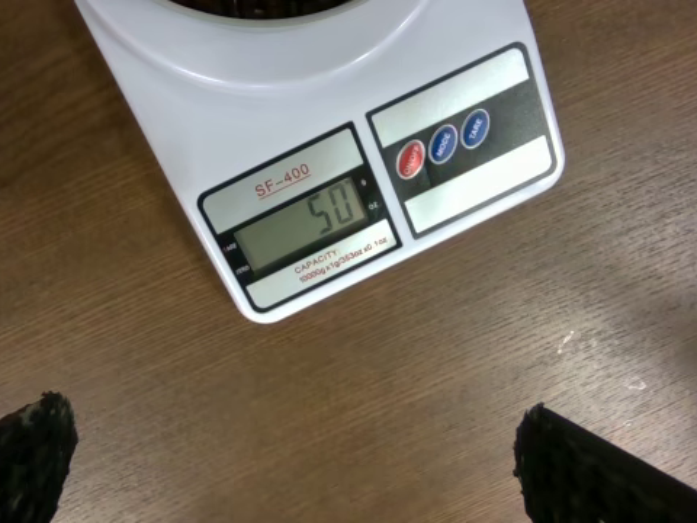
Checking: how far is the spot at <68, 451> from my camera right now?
9.4 cm.

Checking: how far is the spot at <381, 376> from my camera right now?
22.6 cm.

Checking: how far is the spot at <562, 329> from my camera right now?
23.8 cm.

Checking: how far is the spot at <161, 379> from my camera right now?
20.7 cm.

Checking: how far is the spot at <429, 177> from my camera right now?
19.6 cm.

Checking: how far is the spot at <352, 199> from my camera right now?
19.1 cm.

